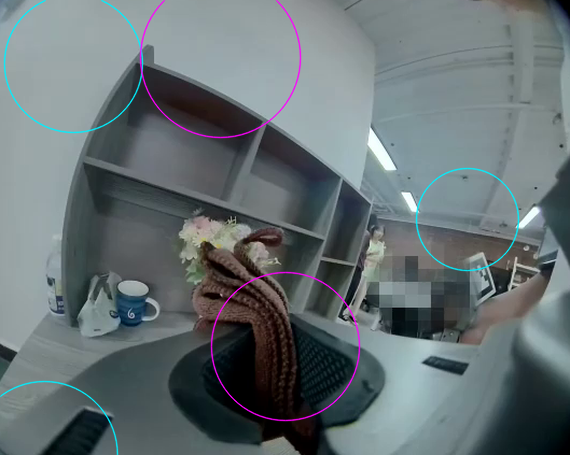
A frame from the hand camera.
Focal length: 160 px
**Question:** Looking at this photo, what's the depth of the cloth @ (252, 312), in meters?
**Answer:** 0.085

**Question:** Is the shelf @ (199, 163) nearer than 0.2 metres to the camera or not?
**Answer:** no

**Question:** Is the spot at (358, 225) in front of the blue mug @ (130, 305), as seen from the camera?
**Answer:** no

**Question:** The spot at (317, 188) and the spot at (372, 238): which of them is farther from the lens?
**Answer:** spot at (372, 238)

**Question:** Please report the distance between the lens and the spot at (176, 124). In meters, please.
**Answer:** 0.330

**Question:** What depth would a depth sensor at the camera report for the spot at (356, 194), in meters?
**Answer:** 0.624

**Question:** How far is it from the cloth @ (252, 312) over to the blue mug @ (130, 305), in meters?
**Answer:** 0.369

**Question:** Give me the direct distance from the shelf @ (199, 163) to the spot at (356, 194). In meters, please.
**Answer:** 0.564

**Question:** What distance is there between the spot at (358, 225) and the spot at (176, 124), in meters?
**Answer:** 0.764

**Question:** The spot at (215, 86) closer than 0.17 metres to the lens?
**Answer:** no

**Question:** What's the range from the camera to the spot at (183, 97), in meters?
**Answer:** 0.275

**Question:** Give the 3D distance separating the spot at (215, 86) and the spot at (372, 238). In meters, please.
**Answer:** 2.397

